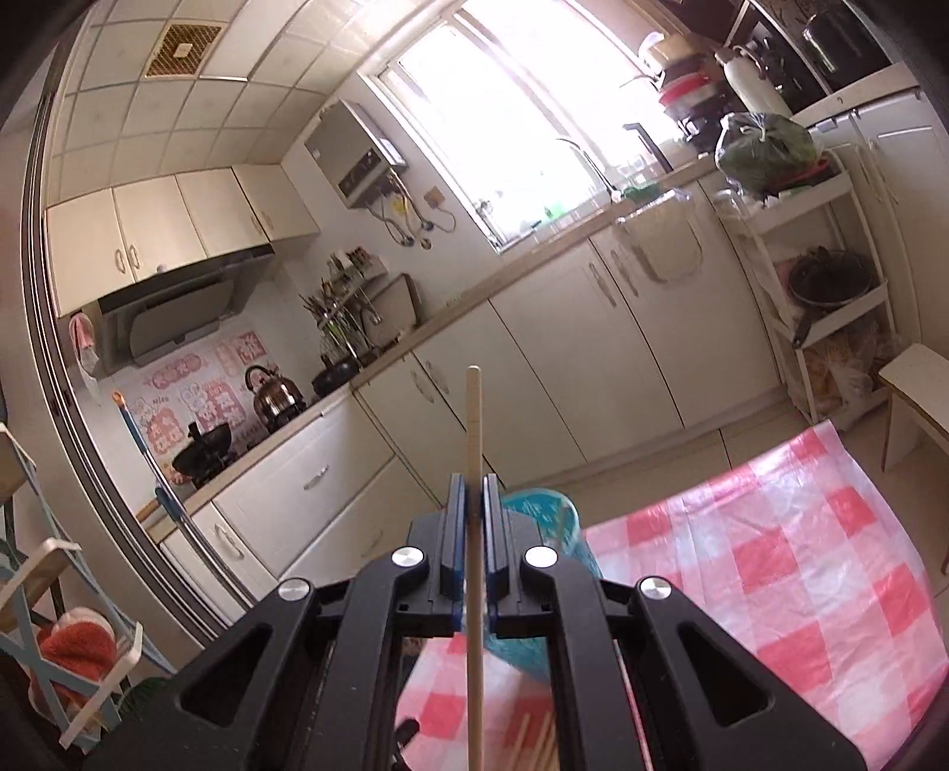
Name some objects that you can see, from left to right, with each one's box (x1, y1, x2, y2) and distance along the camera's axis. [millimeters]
black frying pan: [172, 422, 232, 479]; 1054 mm
silver kettle: [245, 365, 305, 432]; 1450 mm
wooden chopstick: [465, 366, 485, 771]; 112 mm
teal plastic basket: [484, 489, 602, 681]; 264 mm

